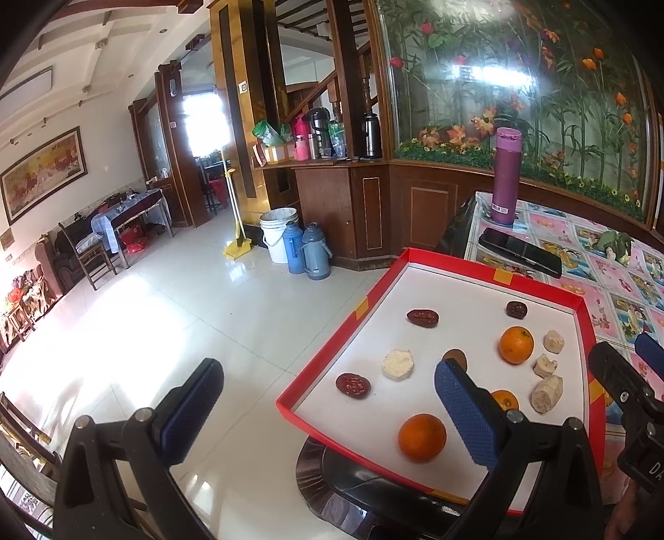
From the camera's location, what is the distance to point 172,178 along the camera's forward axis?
113.53 inches

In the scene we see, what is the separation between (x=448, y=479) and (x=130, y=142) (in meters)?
5.355

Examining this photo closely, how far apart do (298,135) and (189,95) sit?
3.021m

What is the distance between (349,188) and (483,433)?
1.508 m

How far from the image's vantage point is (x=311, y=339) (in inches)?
51.42

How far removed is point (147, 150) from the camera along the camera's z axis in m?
3.155

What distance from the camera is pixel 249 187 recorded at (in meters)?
1.993

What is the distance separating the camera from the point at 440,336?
232 mm

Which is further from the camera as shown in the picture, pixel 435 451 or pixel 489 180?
pixel 489 180

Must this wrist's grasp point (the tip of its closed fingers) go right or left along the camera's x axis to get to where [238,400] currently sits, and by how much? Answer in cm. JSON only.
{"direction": "left", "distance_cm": 41.2}

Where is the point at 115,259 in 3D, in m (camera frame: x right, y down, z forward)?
(-2.894, -0.368, 2.554)

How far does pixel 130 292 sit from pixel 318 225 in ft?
6.403

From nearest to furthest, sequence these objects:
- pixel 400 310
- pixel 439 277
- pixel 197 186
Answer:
1. pixel 400 310
2. pixel 439 277
3. pixel 197 186

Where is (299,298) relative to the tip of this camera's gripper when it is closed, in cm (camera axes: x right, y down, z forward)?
(-18.1, 4.0, 146.2)

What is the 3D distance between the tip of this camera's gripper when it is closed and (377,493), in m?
0.113

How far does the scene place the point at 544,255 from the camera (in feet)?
1.091

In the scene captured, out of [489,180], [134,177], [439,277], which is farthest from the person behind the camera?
[134,177]

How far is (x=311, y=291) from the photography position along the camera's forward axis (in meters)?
1.642

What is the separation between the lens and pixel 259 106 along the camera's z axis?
1575mm

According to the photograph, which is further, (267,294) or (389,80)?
(267,294)

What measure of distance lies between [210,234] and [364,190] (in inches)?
83.53

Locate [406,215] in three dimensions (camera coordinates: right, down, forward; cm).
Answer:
(48.3, -44.2, 149.4)

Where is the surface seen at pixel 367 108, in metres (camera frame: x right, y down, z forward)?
(0.257, -1.159, 1.353)

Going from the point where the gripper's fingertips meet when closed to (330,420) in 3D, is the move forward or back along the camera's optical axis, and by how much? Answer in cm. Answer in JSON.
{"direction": "forward", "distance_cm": 4.8}

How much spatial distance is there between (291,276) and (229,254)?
2.509 ft

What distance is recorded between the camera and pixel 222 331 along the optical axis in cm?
142.2

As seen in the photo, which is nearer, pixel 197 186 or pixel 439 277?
pixel 439 277
